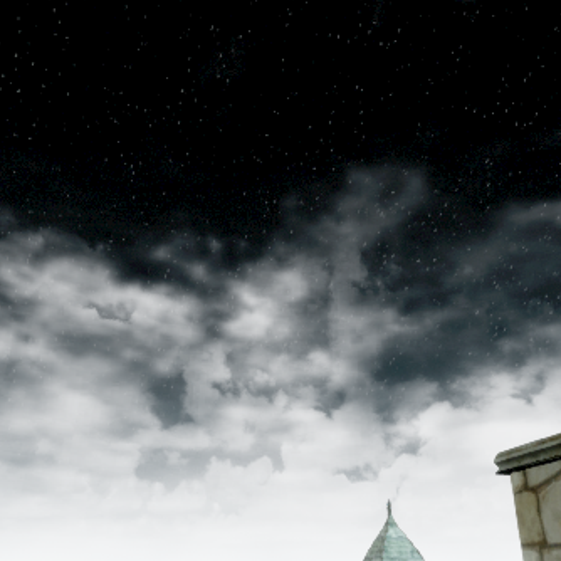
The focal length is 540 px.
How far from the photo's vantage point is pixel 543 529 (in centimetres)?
317

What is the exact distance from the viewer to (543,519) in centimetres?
317

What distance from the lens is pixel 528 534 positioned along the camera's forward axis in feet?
10.8

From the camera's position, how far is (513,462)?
3.52 m

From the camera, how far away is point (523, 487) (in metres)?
3.40

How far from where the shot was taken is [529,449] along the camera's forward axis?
11.1 ft
